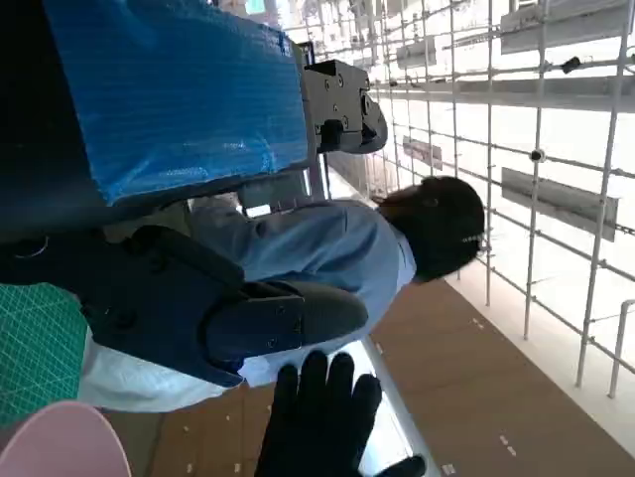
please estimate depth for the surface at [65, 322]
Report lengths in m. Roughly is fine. 0.47
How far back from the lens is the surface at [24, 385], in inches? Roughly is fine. 15
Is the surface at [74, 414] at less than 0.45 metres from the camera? Yes
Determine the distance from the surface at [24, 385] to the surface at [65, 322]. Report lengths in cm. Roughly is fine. 11
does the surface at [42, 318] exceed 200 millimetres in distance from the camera Yes
